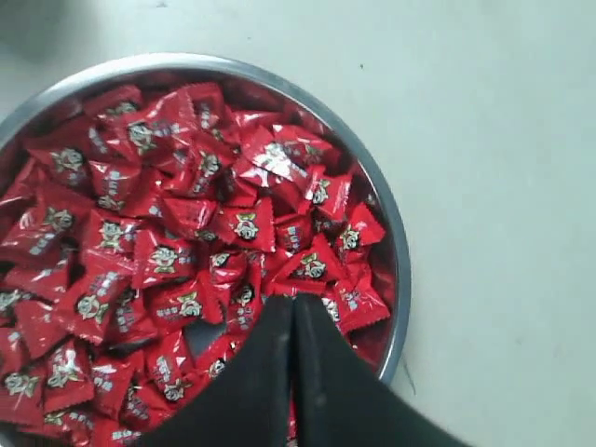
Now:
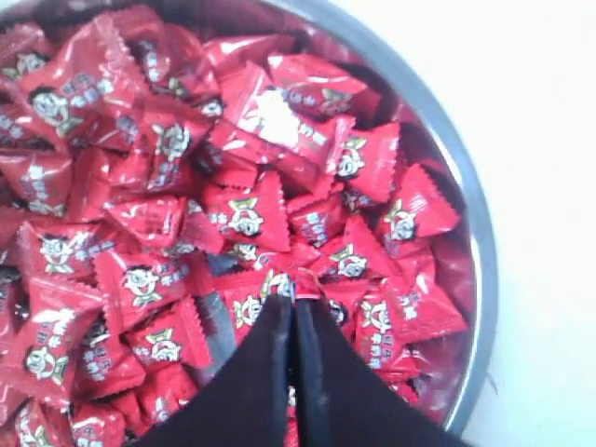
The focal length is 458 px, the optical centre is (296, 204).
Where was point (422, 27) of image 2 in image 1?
[371, 123]
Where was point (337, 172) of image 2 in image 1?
[312, 199]
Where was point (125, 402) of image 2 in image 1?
[135, 356]
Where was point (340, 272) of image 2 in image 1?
[306, 273]
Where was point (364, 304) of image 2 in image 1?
hidden
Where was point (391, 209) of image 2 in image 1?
[344, 231]
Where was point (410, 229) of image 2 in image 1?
[355, 241]
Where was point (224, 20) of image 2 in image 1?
[251, 100]
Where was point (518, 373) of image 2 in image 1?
[430, 379]
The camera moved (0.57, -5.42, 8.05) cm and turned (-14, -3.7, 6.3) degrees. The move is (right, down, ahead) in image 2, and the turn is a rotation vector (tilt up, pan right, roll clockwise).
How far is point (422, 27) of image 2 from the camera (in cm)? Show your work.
Same point in image 1: (371, 123)
Lens distortion: small
Without the rotation = (371, 123) rotated by (14, 3.7, -6.3) degrees = (392, -12)
Disparity in y = -12 - 27 = -39 px
Pixels from centre = -12 - 204 = -216 px
Depth = (focal length · move down - pixels from centre · move ahead) / disparity = (458 · (-5.42) - (-216) · 8.05) / (-39) = (-2482.36 - (-1738.8)) / (-39) = -743.56 / (-39) = 19.1 cm
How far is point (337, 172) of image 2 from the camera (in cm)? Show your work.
Same point in image 1: (312, 199)
Lens distortion: small
Without the rotation = (312, 199) rotated by (14, 3.7, -6.3) degrees = (336, 81)
Disparity in y = 81 - 172 = -91 px
Pixels from centre = 81 - 204 = -123 px
Depth = (focal length · move down - pixels from centre · move ahead) / disparity = (458 · (-5.42) - (-123) · 8.05) / (-91) = (-2482.36 - (-990.15)) / (-91) = -1492.21 / (-91) = 16.4 cm
